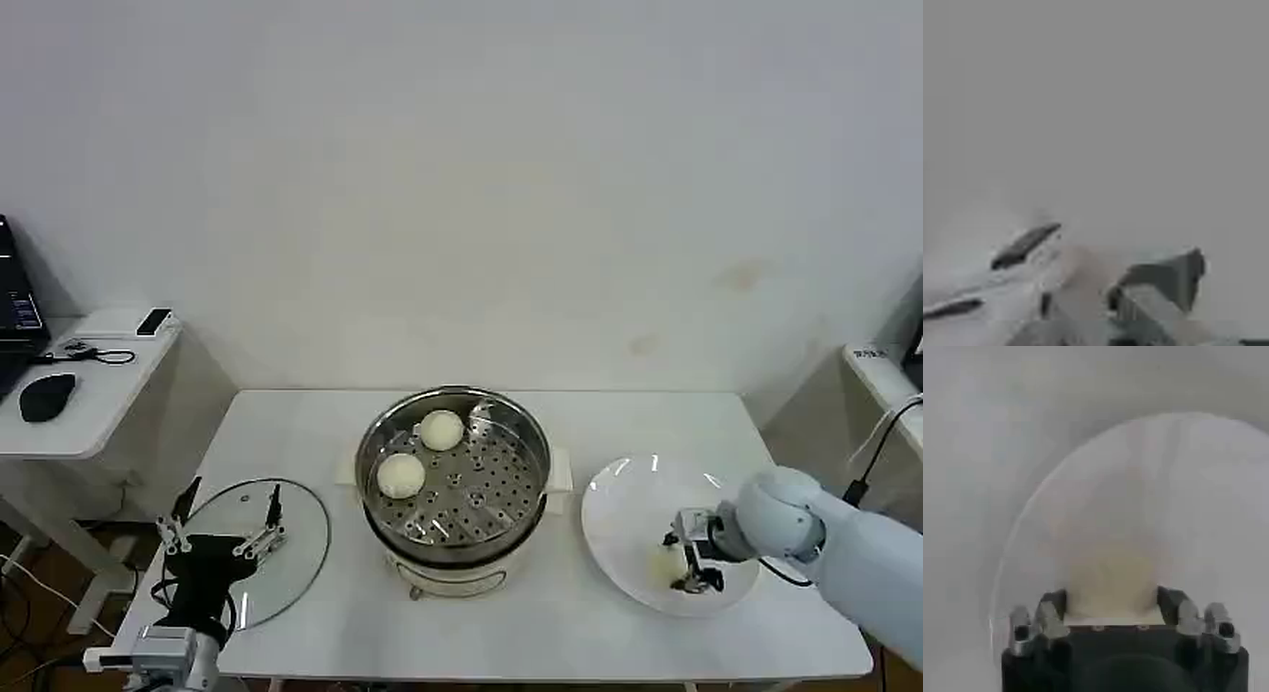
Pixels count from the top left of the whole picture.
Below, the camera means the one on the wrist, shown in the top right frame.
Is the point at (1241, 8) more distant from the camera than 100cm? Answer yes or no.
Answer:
no
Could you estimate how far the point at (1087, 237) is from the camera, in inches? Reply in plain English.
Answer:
The point at (1087, 237) lies at roughly 31.3in from the camera.
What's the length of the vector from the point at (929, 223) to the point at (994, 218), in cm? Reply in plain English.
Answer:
The vector from the point at (929, 223) to the point at (994, 218) has a length of 7.0cm.
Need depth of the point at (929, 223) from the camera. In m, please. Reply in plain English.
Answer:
Along the camera's viewing axis, the point at (929, 223) is 0.859m out.
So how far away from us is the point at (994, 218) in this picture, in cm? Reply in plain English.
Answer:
The point at (994, 218) has a depth from the camera of 83.0cm.
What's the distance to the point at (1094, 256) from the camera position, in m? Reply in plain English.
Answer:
The point at (1094, 256) lies at roughly 0.796m from the camera.
